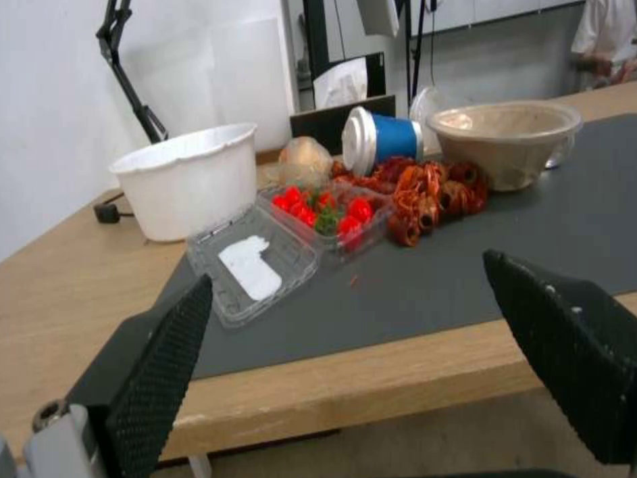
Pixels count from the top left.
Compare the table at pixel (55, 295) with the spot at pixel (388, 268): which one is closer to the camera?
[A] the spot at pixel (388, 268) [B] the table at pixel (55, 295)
A

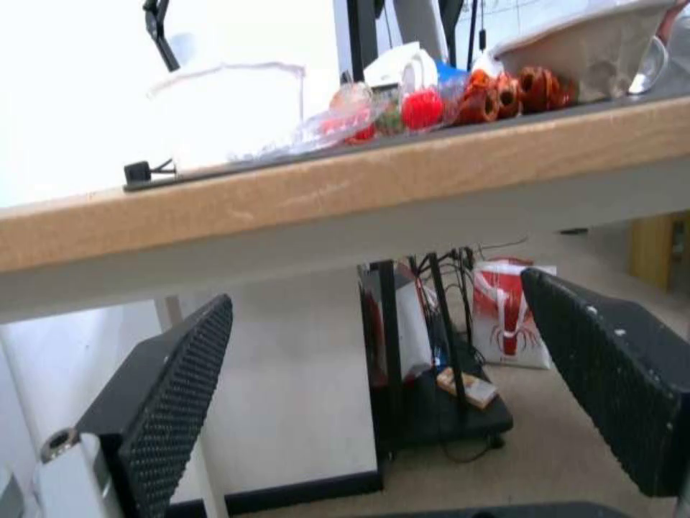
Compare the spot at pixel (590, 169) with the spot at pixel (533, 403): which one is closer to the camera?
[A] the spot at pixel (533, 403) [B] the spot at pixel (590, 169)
B

